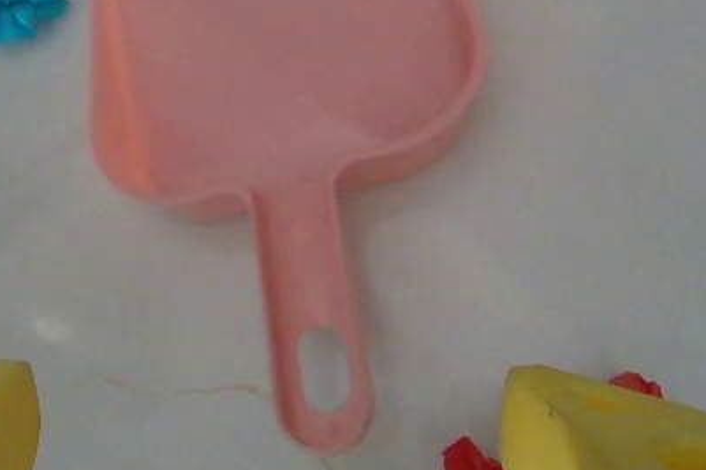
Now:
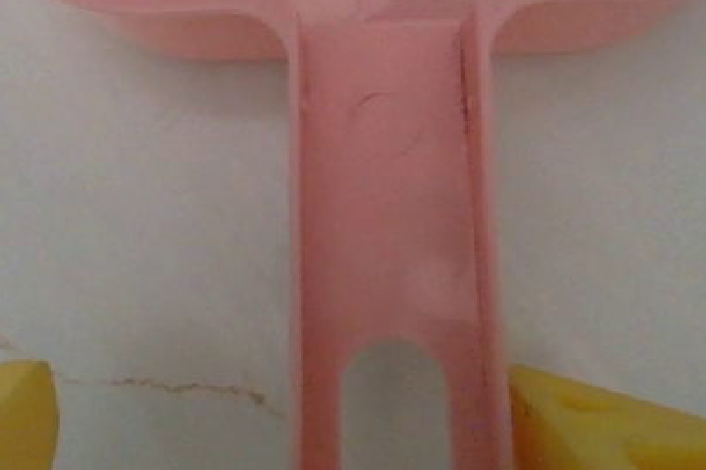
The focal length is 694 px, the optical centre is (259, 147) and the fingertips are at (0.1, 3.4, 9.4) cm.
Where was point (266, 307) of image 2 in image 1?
[254, 339]
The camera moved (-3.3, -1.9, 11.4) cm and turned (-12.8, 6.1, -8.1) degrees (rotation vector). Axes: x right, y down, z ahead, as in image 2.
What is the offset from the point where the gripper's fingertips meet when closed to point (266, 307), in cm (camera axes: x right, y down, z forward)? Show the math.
In image 1: (254, 339)
Lens distortion: small
Corrected for the turn = (254, 339) rotated by (12.8, -6.1, 8.1) degrees = (166, 173)
Disparity in y = 173 − 307 = -134 px
Pixels from centre = 173 − 147 = 26 px
Depth = (focal length × move down − pixels from centre × move ahead) / disparity = (694 × (-1.9) − 26 × 11.4) / (-134) = (-1318.6 − 296.4) / (-134) = -1615 / (-134) = 12.1 cm
Right of the camera = (x − centre x) × depth / focal length = (266 − 259) × 12.1 / 694 = 0.1 cm
Down from the camera = (y − centre y) × depth / focal length = (307 − 147) × 12.1 / 694 = 2.8 cm
Offset = (right, down, depth) − fingertips = (0.1, 2.8, 12.1) − (0.1, 3.4, 9.4) = (0.0, -0.6, 2.7) cm
Is that point where the fingertips would close? no
